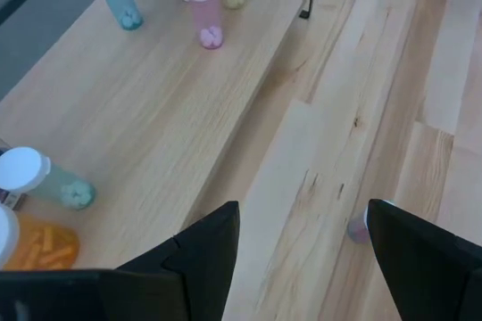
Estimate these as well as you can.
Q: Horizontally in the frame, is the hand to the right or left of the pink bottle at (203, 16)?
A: right
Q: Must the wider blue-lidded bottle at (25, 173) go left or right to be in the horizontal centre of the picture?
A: right
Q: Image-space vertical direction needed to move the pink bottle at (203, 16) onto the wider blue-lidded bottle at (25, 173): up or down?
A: down
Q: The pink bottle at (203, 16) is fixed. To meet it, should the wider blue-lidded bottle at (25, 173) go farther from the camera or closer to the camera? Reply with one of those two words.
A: farther
